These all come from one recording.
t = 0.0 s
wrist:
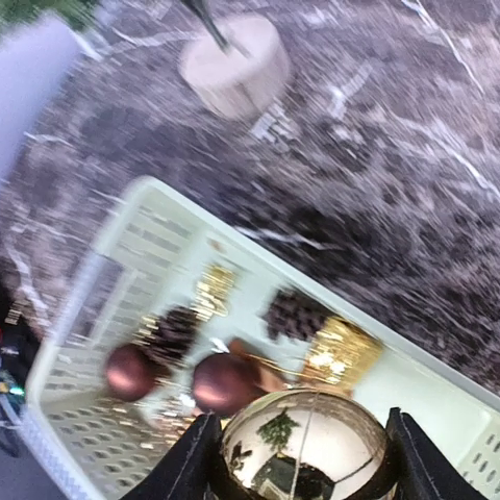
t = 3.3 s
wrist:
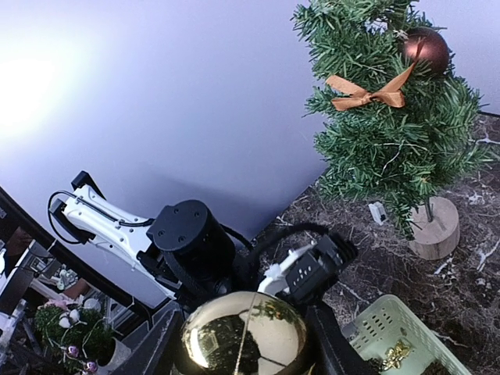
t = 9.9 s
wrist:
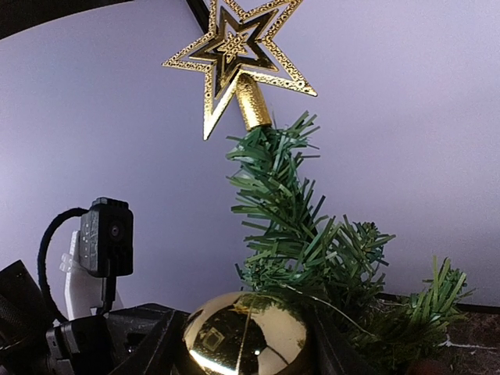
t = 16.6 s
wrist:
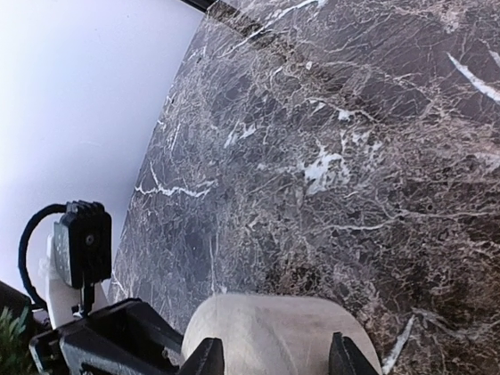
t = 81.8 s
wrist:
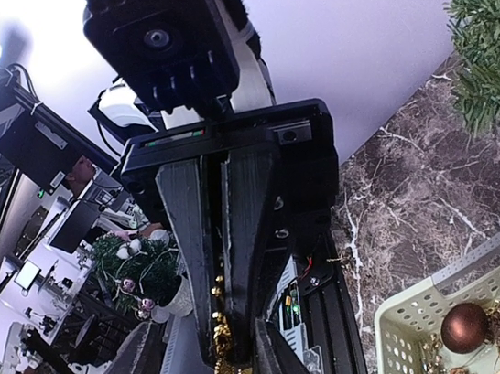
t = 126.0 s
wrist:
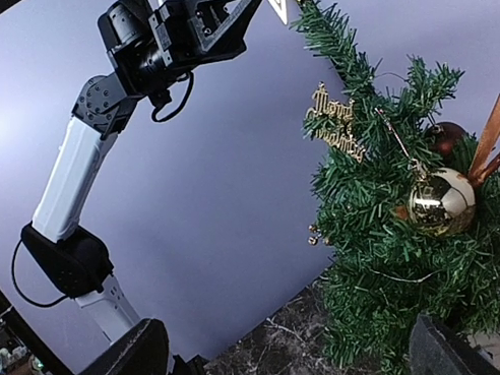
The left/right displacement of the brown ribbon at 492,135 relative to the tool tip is 14.6 cm to the right.
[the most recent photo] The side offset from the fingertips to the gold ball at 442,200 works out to 9.6 cm to the right.
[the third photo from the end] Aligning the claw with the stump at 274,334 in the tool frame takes 0.1 cm to the left and 0.2 cm up.
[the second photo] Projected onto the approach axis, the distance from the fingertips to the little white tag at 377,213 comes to 19.6 cm.
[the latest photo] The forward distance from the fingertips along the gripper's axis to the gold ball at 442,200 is 11.1 cm.
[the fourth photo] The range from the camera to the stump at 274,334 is 9.8 cm.
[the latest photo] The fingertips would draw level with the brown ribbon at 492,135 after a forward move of 14.6 cm.
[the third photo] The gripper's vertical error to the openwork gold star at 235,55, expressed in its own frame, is 9.4 cm up.
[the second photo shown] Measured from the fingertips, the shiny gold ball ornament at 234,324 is 2.6 cm away.
